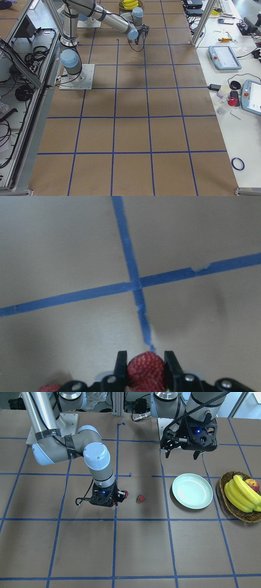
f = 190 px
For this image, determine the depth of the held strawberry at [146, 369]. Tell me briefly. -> The camera is separated from the held strawberry at [146, 369] by 0.131 m.
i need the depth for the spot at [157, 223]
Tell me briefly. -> The spot at [157, 223] sits 0.175 m from the camera.
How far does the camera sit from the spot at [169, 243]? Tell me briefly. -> The spot at [169, 243] lies at roughly 0.176 m from the camera.
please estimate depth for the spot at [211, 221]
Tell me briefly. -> From the lens, the spot at [211, 221] is about 0.167 m away.
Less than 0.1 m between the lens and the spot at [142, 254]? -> no
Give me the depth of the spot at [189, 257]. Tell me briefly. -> The distance from the camera to the spot at [189, 257] is 0.174 m.
